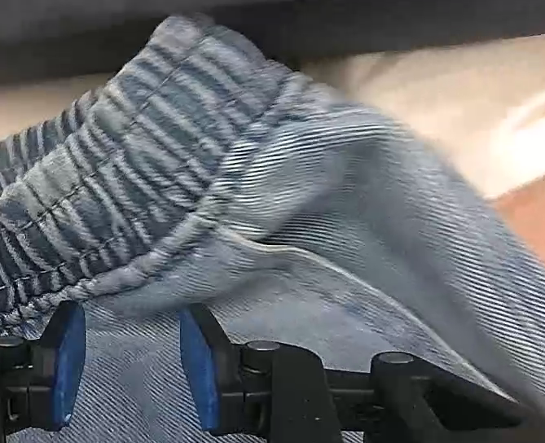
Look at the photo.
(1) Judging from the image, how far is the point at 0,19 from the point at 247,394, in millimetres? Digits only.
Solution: 132
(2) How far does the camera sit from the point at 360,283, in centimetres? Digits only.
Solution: 16.7
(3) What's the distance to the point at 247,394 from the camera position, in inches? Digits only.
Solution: 3.7
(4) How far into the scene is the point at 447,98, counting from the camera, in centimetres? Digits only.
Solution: 16.9
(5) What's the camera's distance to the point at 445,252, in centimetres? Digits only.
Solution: 15.1
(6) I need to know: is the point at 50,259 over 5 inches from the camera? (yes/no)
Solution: yes
